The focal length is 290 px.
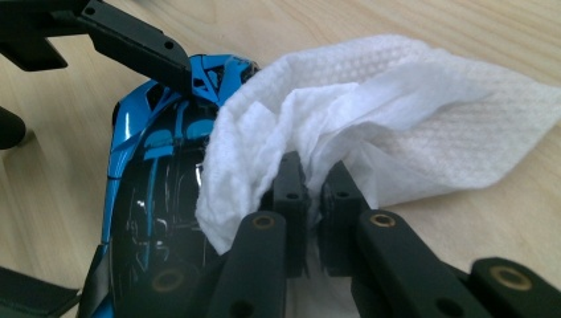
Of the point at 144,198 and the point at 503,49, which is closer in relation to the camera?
the point at 144,198

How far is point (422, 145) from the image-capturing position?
90mm

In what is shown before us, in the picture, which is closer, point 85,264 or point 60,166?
point 85,264

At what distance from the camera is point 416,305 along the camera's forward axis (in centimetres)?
4.2

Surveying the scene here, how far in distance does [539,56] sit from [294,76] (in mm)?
96

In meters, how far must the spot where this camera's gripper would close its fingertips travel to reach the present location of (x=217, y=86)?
0.051

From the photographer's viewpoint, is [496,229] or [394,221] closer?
[394,221]

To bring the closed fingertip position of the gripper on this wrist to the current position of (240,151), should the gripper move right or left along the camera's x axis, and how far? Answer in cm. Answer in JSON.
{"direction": "left", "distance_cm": 1.9}

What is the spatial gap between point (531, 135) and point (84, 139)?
0.203m

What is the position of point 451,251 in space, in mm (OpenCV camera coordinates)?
(55, 30, 92)

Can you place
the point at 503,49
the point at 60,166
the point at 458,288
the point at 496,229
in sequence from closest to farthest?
the point at 458,288 < the point at 496,229 < the point at 503,49 < the point at 60,166

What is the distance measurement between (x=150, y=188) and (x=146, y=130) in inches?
1.39

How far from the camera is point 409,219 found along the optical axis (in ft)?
0.325

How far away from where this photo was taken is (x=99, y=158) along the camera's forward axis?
153 millimetres

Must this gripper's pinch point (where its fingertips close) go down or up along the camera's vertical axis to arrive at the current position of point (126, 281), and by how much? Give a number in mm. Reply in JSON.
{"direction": "down", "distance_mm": 31}

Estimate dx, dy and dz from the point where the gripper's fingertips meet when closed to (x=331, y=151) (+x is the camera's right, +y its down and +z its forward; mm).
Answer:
(6, -8, -31)

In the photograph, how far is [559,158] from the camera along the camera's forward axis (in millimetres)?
94

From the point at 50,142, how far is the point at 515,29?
242mm

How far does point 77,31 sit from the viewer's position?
10.1 cm

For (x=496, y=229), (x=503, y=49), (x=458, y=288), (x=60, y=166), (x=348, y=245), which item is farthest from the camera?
(x=60, y=166)

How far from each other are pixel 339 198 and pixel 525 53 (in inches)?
4.15

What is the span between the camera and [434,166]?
0.088 meters

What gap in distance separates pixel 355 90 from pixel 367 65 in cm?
1.6

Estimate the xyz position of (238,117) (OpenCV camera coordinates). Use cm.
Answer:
(-1.2, -1.2, 8.3)

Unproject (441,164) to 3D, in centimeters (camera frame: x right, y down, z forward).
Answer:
(4.9, 0.2, 8.7)

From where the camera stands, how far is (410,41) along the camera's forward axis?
0.326 feet

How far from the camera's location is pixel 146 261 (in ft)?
0.276
